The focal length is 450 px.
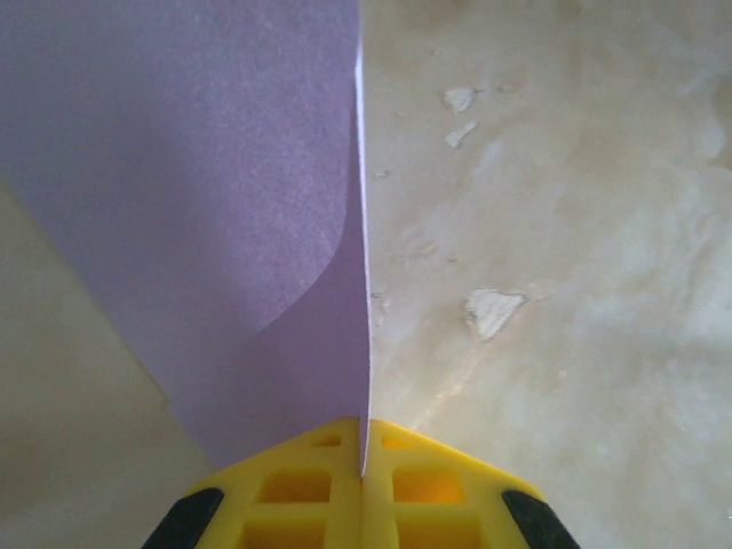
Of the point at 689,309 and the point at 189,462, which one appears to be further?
the point at 689,309

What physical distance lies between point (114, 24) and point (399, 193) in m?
0.08

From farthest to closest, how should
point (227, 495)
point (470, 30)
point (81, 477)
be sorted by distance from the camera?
point (470, 30), point (81, 477), point (227, 495)

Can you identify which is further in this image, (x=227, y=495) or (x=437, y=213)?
(x=437, y=213)

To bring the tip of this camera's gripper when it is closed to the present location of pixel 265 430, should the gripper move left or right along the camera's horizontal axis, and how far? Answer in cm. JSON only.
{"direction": "left", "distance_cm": 2.2}

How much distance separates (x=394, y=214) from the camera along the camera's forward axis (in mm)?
114

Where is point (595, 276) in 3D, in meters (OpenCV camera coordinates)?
(0.066, -0.001, 0.125)

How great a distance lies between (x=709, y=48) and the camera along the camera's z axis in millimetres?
140

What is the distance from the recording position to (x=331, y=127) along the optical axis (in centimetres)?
10.8

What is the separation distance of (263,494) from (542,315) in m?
0.09

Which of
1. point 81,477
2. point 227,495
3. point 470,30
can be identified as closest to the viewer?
point 227,495

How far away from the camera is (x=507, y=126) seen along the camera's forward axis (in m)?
0.12

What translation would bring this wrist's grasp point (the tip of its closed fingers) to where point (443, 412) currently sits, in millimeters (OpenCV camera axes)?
(21, -1, 19)

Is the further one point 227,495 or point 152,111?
point 152,111

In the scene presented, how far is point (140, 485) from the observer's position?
3.85 inches

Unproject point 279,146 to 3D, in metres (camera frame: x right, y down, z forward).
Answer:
(-0.018, -0.031, 0.105)

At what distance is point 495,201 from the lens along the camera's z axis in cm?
12.1

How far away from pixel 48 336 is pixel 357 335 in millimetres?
68

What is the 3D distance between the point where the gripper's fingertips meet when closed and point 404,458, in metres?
0.02

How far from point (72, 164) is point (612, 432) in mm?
151

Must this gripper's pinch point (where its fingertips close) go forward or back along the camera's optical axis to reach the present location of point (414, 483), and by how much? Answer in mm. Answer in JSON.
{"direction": "back", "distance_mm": 22}

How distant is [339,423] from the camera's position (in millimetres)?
87

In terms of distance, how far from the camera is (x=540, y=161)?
0.12 meters

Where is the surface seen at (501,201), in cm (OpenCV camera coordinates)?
(3.9, -2.1, 12.1)

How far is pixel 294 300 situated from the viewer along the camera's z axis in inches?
4.10

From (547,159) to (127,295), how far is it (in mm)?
113

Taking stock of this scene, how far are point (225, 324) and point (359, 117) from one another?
0.197ft
